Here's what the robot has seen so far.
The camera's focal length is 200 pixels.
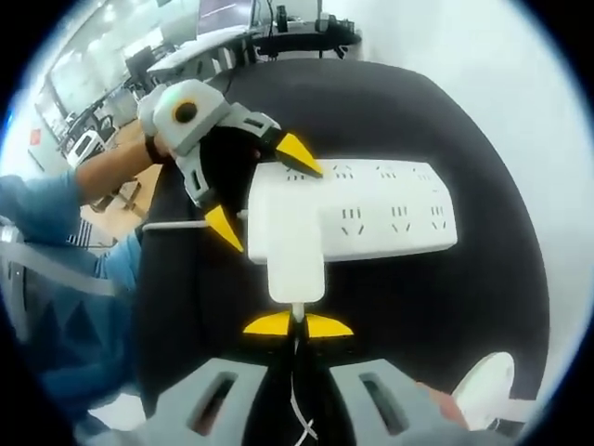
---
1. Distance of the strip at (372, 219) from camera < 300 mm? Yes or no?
Yes.
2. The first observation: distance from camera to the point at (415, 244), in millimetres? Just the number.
150
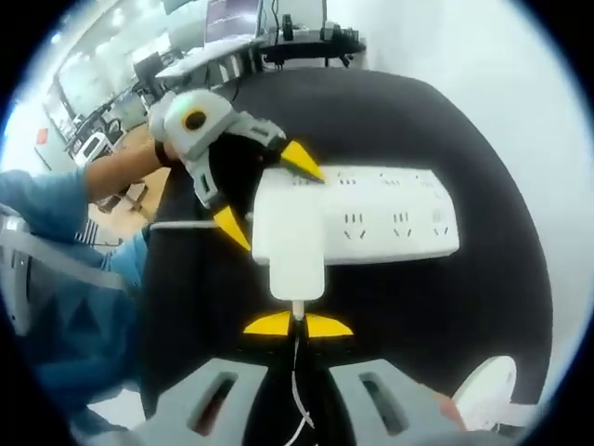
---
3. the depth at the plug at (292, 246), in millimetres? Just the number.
110
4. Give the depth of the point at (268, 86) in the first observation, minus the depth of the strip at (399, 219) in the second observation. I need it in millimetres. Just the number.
178
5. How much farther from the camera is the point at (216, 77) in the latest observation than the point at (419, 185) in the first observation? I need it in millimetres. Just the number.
1290
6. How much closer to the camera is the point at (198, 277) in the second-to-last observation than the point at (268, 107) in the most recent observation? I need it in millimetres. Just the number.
152
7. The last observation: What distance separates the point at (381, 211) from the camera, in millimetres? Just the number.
163
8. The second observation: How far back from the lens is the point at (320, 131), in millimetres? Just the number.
275
